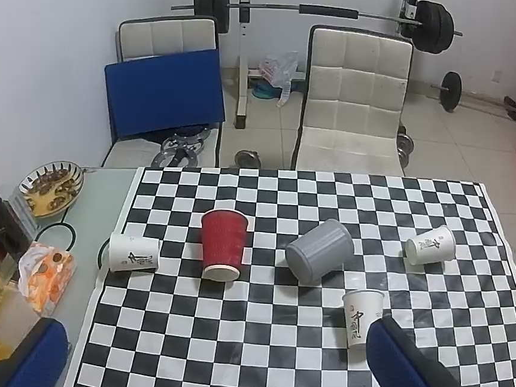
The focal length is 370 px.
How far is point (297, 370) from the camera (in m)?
0.55
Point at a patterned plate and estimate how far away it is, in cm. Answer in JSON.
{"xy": [48, 202], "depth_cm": 80.6}
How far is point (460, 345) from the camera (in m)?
0.54
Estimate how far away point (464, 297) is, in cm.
59.7
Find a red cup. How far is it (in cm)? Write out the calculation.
Location: (224, 226)
Opposite edges: (224, 210), (224, 282)
Size in the image = 282 - 210 = 72 px
Physical size ≈ 13.1 cm
Distance from the camera = focal length * physical size / size in the image = 370 * 13.1 / 72 = 67.3 cm
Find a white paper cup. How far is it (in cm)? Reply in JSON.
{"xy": [437, 245], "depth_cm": 61.6}
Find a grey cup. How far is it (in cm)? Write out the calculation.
Location: (317, 253)
Opposite edges: (292, 272), (349, 233)
Size in the image = sqrt((349 - 292)^2 + (272 - 233)^2) = 69 px
Physical size ≈ 12.2 cm
Distance from the camera = focal length * physical size / size in the image = 370 * 12.2 / 69 = 65.4 cm
